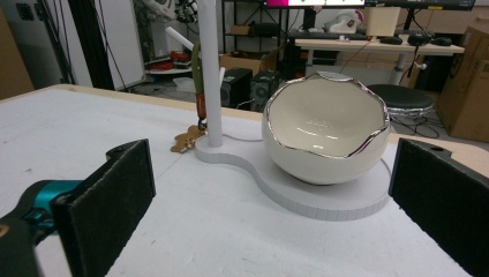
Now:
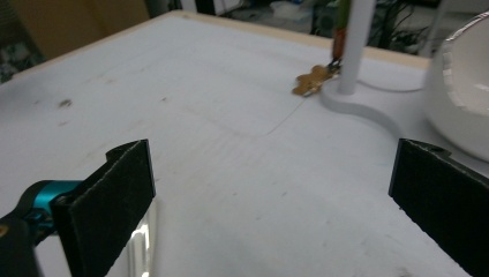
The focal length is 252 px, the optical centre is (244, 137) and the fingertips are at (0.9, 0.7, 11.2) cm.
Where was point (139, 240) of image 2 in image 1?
out of view
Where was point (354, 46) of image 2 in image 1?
[213, 107]
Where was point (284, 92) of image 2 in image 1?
[163, 151]
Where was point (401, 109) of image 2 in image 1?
[257, 153]
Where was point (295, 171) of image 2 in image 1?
[166, 219]
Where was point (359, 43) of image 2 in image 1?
[216, 104]
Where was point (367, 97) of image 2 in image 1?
[232, 147]
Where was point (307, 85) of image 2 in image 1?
[183, 143]
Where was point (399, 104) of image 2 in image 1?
[256, 150]
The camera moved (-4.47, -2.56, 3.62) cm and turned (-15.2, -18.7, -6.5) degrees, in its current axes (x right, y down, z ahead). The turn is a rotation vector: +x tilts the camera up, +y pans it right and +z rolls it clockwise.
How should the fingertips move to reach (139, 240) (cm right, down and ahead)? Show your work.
In image 1: out of view, so can't triangulate
Estimated depth: about 18.7 cm
Right of the camera = (x - centre x) * depth / focal length = (139 - 244) * 18.7 / 252 = -7.8 cm
Down from the camera = (y - centre y) * depth / focal length = (240 - 137) * 18.7 / 252 = 7.6 cm
Offset = (right, down, depth) - fingertips = (-7.8, 7.6, 18.7) - (0.9, 0.7, 11.2) = (-8.7, 6.9, 7.5) cm
Would the fingertips close on that exact spot? no
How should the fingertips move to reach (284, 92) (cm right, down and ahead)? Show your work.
In image 1: (163, 151)
Lens distortion: small
Corrected for the turn = (163, 151) rotated by (15.2, 18.7, 6.5) degrees = (250, 79)
Shift in x = 250 - 284 = -34 px
Pixels from centre = 250 - 244 = 6 px
Depth = (focal length * move right - pixels from centre * move ahead) / shift = (252 * (-4.47) - 6 * 3.62) / (-34) = (-1126.44 - 21.72) / (-34) = -1148.16 / (-34) = 33.8 cm
Right of the camera = (x - centre x) * depth / focal length = (284 - 244) * 33.8 / 252 = 5.4 cm
Down from the camera = (y - centre y) * depth / focal length = (92 - 137) * 33.8 / 252 = -6.0 cm
Offset = (right, down, depth) - fingertips = (5.4, -6.0, 33.8) - (0.9, 0.7, 11.2) = (4.5, -6.7, 22.6) cm
Would the fingertips close on that exact spot? no
